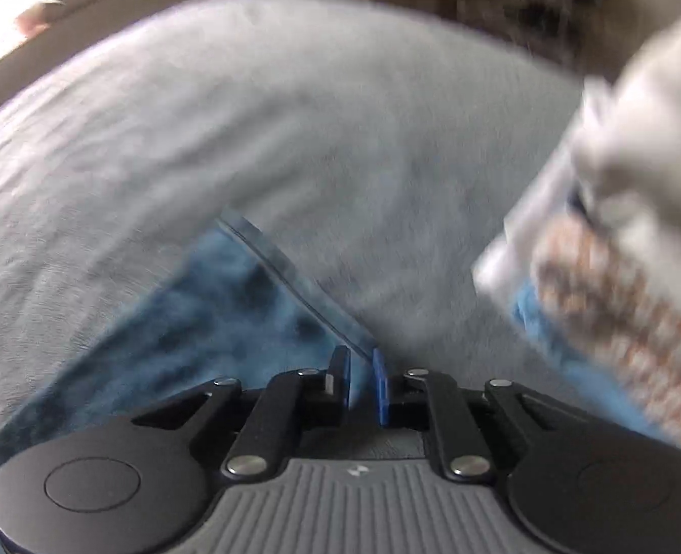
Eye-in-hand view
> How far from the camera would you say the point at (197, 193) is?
27.9 cm
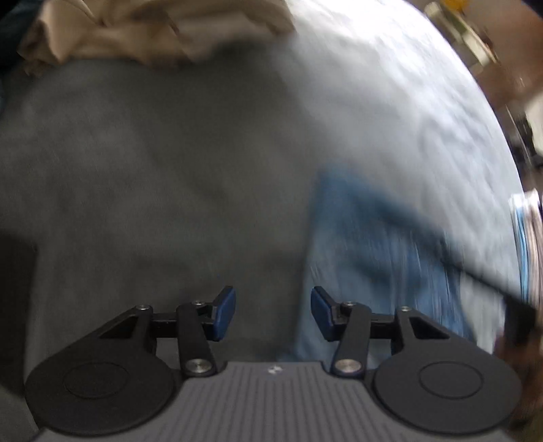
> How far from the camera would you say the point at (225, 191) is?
20.8 cm
